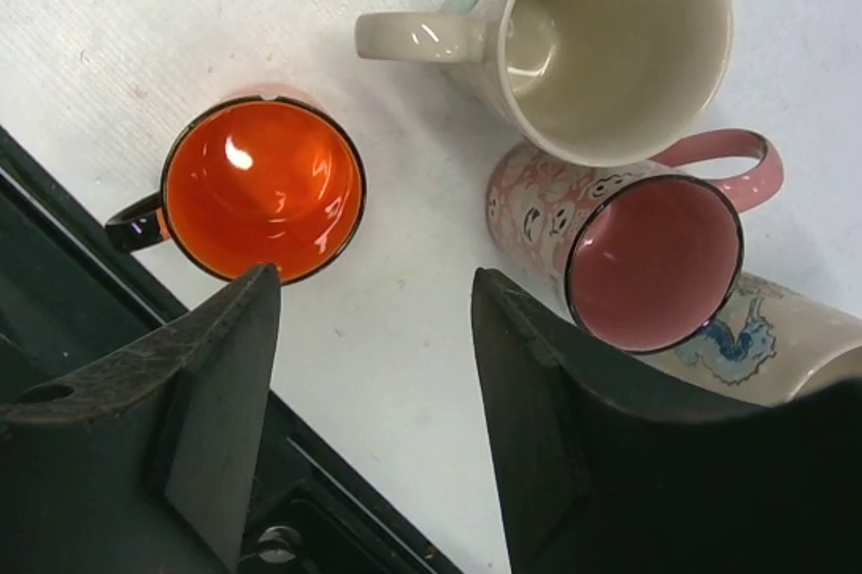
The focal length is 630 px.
(1) Drag the cream mug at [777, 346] horizontally toward the nearest side edge of the frame. Which of its sides is at the front, left or right?
Solution: Right
(2) Stitching this image onto the right end of a panorama, would the cream mug sit nearer the stitch line than the far edge?
Solution: No
